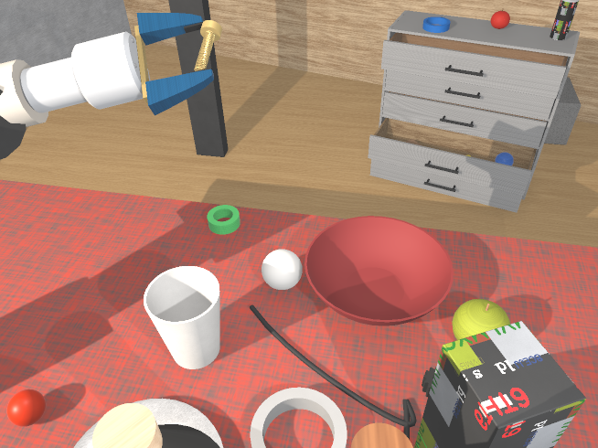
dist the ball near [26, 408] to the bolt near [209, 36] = 45.5 centimetres
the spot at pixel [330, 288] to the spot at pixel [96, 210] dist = 43.5 centimetres
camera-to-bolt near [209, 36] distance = 55.1 centimetres
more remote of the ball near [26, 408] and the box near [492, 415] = the ball
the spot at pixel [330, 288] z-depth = 70.0 centimetres
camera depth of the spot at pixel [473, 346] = 39.8 centimetres
